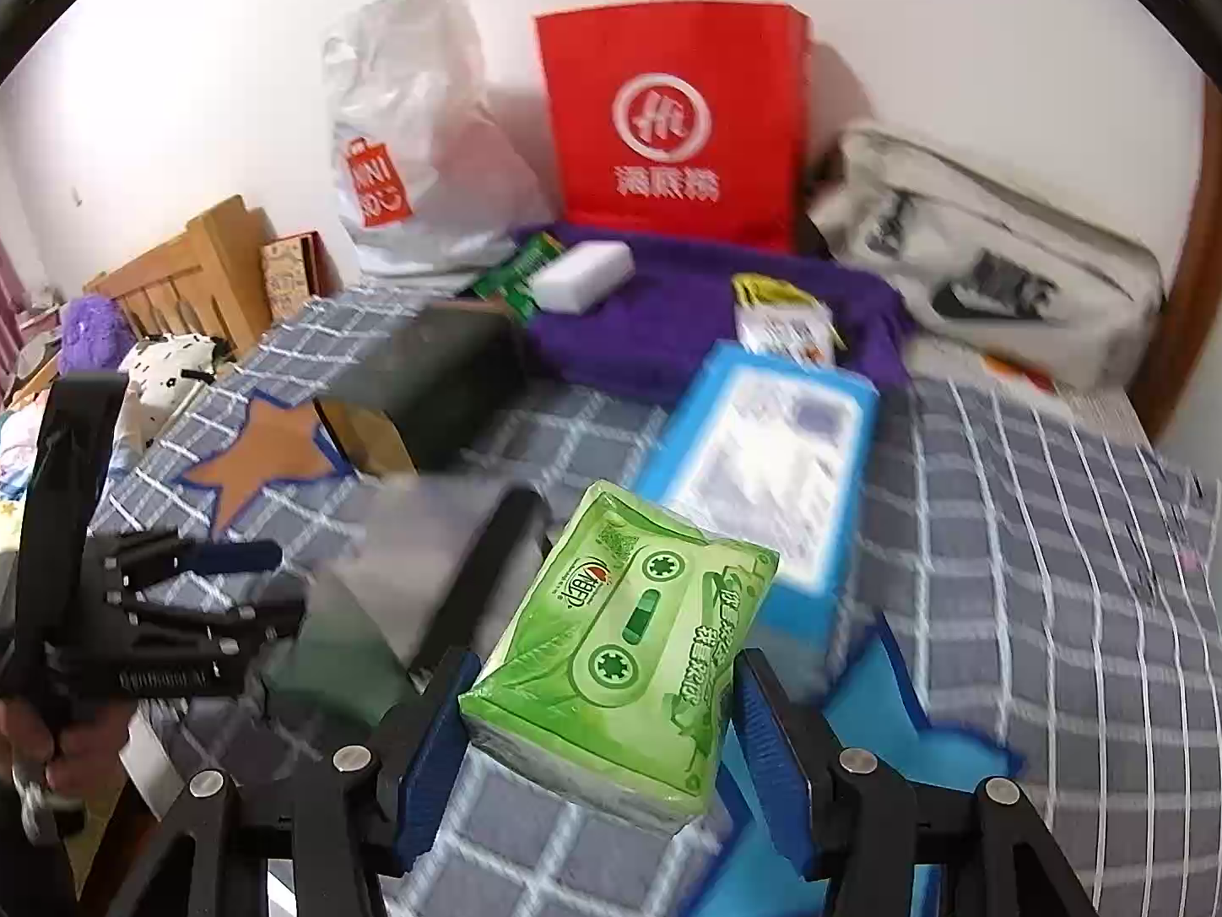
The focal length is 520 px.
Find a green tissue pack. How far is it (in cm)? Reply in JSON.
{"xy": [602, 695], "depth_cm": 10.0}
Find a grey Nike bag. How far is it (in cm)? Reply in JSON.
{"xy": [996, 268], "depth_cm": 29.9}
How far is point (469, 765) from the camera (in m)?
0.19
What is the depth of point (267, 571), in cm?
24.2
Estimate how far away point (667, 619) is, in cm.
11.2
